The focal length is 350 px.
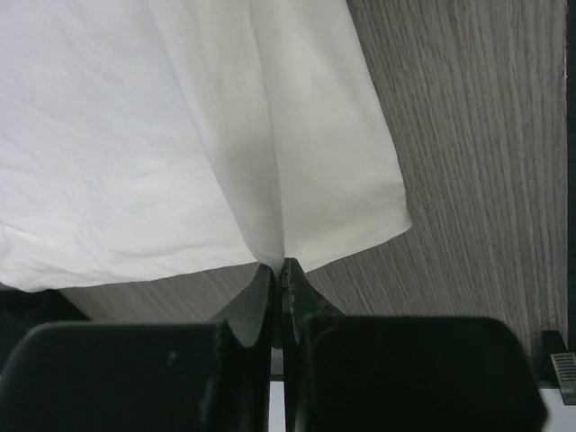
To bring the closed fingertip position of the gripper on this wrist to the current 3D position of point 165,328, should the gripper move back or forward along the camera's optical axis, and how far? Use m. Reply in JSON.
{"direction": "back", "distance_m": 0.116}

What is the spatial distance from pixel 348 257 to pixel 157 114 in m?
0.142

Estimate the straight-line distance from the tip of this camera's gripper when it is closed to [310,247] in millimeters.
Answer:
63

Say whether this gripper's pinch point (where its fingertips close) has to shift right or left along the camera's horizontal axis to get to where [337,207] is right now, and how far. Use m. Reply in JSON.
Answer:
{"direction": "right", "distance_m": 0.029}

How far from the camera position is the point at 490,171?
0.168 m

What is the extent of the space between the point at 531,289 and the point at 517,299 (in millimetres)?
11

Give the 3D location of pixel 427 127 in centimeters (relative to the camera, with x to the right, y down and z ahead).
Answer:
(6.5, -4.2, 16.3)

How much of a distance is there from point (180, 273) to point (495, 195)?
22.3cm

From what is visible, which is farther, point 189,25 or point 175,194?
point 175,194

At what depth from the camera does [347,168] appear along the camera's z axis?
177 millimetres

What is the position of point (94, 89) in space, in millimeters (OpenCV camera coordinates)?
(-108, -71, 194)

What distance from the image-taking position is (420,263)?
0.701 ft

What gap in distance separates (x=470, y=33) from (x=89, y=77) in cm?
18.8

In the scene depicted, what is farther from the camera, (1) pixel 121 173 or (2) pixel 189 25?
(1) pixel 121 173

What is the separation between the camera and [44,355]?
3.1cm

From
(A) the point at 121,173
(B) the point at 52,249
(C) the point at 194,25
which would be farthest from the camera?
(B) the point at 52,249

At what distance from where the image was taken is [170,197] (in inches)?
9.09

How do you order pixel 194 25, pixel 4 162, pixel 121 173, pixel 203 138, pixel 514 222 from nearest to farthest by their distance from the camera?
pixel 194 25 → pixel 203 138 → pixel 514 222 → pixel 121 173 → pixel 4 162

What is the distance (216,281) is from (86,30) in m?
0.181

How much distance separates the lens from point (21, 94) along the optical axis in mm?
209

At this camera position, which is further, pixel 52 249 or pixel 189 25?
pixel 52 249

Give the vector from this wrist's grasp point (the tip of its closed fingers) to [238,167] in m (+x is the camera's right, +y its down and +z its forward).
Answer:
(-0.020, -0.041, 0.015)

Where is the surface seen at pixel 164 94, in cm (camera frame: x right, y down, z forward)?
(-6.6, -6.5, 18.6)

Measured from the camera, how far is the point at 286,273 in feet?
0.394

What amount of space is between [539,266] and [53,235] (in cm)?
35.0

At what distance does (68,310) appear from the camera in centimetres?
35.6

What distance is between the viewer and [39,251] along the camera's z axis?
312mm
